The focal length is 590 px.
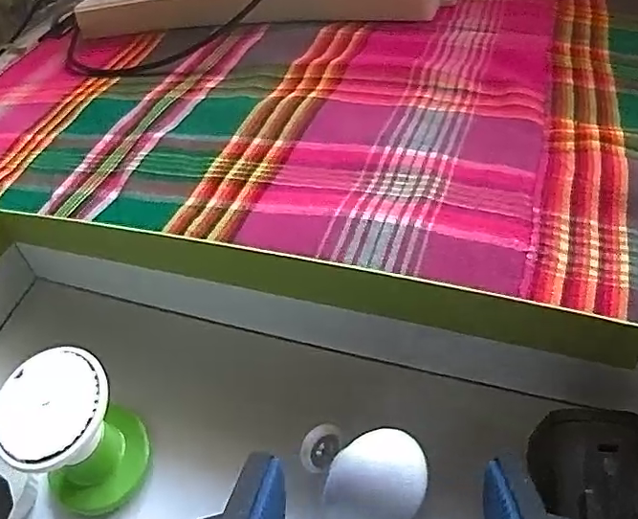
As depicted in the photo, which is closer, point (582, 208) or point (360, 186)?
point (582, 208)

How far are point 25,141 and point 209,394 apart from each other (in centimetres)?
21.3

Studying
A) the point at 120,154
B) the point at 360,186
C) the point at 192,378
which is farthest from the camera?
the point at 120,154

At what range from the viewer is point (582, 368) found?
12.3 cm

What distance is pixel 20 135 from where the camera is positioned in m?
0.30

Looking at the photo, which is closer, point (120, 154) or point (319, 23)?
point (120, 154)

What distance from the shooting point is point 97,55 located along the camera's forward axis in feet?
1.18

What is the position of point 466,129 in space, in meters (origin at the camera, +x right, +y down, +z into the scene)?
(0.058, -0.053, 0.227)

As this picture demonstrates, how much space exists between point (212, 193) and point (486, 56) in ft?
0.50

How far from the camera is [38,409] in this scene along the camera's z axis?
125 millimetres

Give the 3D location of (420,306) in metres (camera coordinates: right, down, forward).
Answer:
(0.023, 0.011, 0.133)

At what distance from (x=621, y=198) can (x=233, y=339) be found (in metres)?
0.14

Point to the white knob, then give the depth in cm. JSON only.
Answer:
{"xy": [376, 482], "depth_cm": 11.0}

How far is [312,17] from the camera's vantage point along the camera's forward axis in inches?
12.76

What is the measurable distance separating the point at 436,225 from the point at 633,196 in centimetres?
7.4

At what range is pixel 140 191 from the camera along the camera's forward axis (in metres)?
0.23

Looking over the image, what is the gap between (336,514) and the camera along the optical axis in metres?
0.11

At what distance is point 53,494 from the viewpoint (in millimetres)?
142
